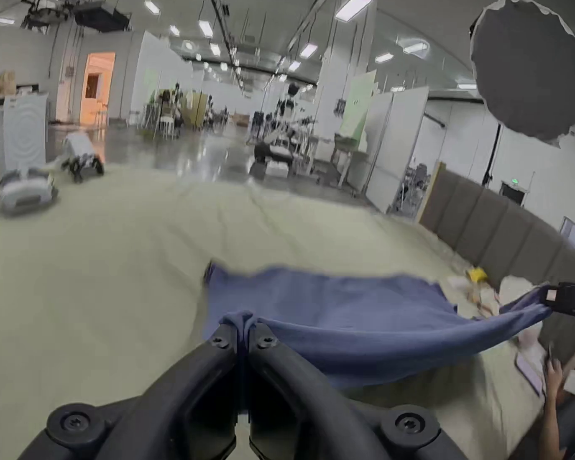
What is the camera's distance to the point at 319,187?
12.217 feet

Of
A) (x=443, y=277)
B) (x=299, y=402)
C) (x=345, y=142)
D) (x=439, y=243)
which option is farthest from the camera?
(x=345, y=142)

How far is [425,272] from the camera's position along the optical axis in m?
0.721

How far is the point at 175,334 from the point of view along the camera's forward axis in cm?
28.5

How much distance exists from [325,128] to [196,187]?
5.461 meters

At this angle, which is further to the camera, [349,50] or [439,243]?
[349,50]

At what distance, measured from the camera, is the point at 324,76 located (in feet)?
17.221

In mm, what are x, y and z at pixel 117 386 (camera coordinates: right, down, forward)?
(-184, 186, 185)

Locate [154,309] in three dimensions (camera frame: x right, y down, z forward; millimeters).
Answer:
(-197, 124, 309)

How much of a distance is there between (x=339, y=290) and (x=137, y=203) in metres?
0.594

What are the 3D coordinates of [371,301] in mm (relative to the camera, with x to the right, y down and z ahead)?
(185, 152, 483)

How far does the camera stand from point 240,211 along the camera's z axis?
2.434ft

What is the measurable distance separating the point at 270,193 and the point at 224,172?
7.719 ft

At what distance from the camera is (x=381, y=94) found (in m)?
3.457

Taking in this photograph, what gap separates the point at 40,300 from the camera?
0.700 feet

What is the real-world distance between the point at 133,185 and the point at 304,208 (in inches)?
25.78

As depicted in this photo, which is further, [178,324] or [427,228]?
[427,228]

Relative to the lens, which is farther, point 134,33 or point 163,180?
point 134,33

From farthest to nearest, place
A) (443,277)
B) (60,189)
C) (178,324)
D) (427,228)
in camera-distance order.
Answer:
(427,228) → (443,277) → (60,189) → (178,324)

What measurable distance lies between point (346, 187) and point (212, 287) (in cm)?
396.7

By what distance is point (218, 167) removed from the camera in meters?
3.341

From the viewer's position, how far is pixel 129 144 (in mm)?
3518

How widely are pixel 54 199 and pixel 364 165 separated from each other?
407.6 centimetres
